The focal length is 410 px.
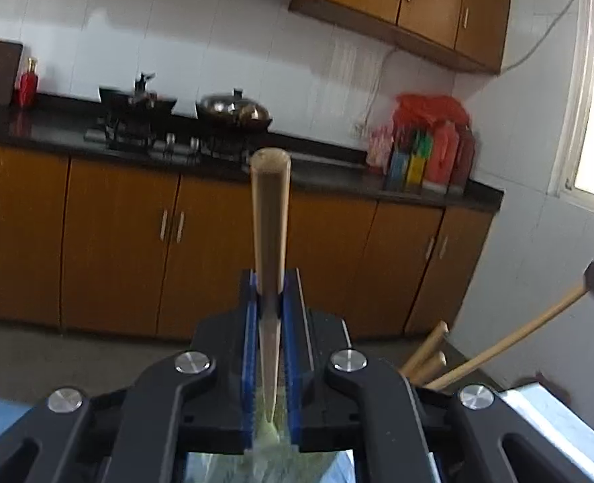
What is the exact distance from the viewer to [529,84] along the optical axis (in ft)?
5.851

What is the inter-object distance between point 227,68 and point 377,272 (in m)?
1.171

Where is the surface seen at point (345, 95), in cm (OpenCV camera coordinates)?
(26.6, -76.5, 207.4)

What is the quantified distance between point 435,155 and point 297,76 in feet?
2.665

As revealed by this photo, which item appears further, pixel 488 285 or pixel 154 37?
pixel 488 285

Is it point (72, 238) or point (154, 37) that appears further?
point (154, 37)

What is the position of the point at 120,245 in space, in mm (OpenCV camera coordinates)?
(-619, 27, 1367)

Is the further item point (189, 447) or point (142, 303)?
point (142, 303)

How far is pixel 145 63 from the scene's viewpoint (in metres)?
1.654

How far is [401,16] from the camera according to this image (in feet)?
5.362

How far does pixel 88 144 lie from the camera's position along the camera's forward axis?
1.241m

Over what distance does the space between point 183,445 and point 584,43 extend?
2.229 metres

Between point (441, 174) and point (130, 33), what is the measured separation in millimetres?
1669

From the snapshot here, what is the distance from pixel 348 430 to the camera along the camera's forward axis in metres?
0.068

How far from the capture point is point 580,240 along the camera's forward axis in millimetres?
1538

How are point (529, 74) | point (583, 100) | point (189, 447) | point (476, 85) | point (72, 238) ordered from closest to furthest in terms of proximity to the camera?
point (189, 447)
point (72, 238)
point (583, 100)
point (529, 74)
point (476, 85)

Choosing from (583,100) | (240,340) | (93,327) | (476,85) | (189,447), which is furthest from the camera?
(476,85)

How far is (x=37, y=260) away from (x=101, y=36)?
1032 mm

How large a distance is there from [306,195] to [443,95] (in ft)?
4.058

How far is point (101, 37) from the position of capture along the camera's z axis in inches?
60.44

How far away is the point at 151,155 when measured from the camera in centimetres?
132.2

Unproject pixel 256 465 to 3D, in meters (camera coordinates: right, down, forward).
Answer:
(-0.033, 0.209, 0.341)

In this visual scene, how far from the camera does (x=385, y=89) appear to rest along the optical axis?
2.143 m
